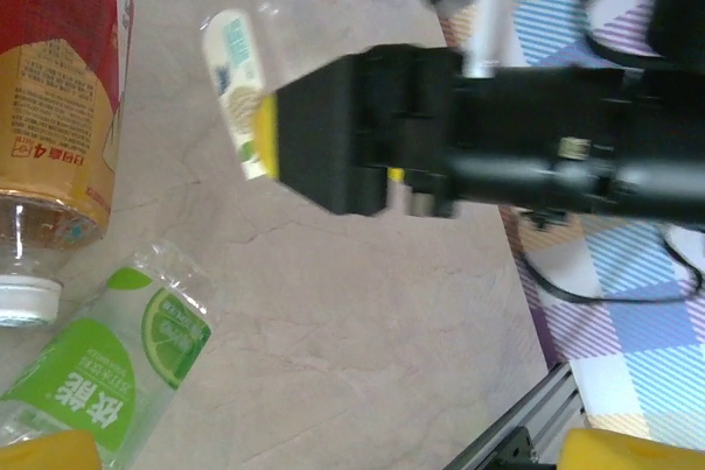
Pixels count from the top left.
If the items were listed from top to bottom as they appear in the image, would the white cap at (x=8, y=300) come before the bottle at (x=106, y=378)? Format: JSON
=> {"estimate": "yes"}
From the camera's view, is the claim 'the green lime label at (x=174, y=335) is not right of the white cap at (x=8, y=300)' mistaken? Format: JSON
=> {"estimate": "yes"}
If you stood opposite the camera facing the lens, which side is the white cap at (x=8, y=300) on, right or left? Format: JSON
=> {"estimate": "right"}
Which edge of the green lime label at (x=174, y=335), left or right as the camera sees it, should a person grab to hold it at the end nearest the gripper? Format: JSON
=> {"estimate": "right"}
